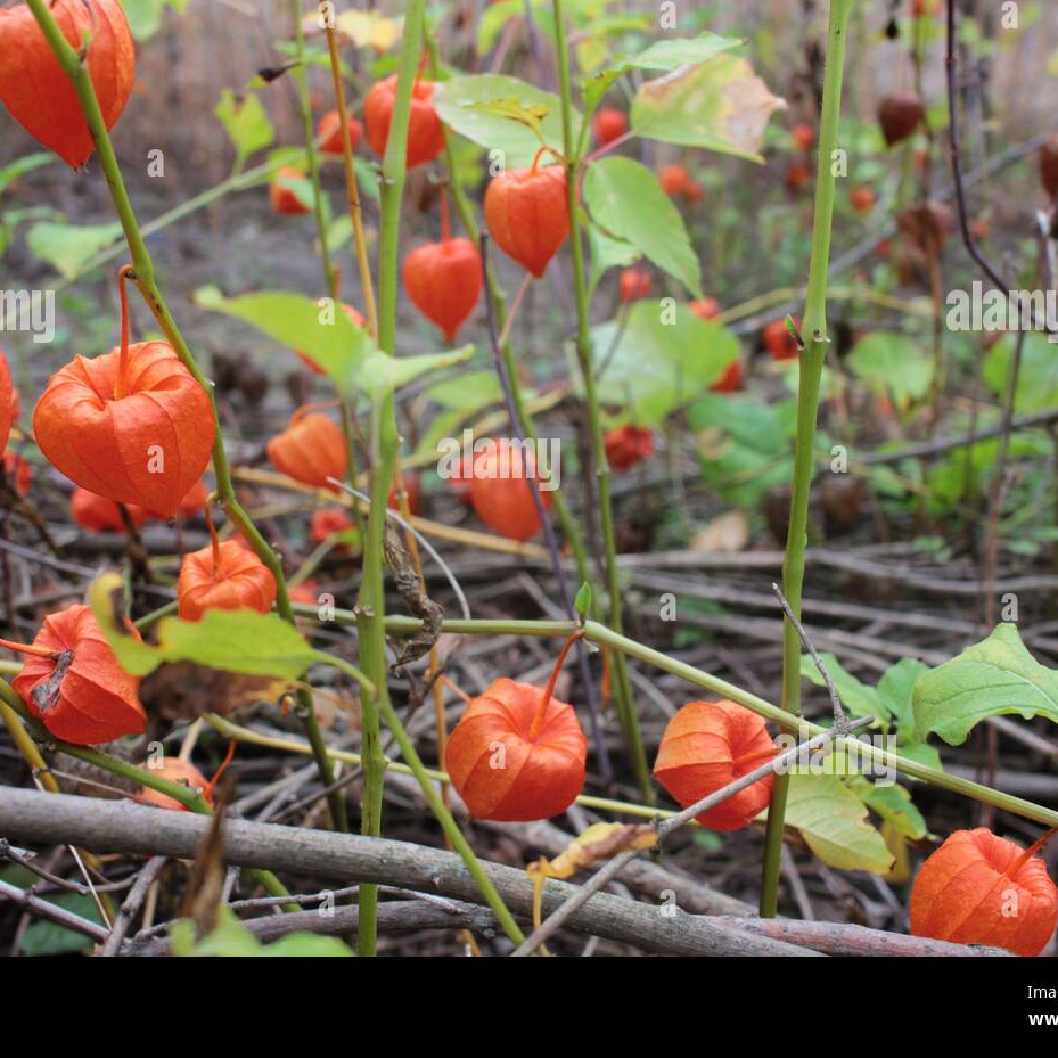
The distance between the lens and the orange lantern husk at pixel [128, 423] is 48 centimeters.
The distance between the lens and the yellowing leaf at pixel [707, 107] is 64 centimeters.
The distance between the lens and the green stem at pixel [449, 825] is 46 centimeters.
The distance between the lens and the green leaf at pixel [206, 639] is 42 centimeters.
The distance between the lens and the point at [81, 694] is 52 centimeters.
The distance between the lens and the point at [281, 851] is 51 centimeters.
